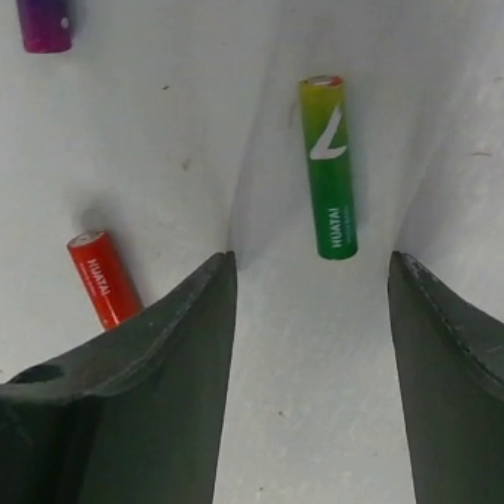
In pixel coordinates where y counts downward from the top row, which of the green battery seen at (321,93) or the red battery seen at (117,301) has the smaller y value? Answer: the green battery
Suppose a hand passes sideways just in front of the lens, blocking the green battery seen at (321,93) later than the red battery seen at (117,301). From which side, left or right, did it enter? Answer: left
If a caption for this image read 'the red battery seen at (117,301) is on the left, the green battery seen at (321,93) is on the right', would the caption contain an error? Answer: no
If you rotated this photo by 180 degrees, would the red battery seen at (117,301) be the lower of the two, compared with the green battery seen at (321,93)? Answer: no
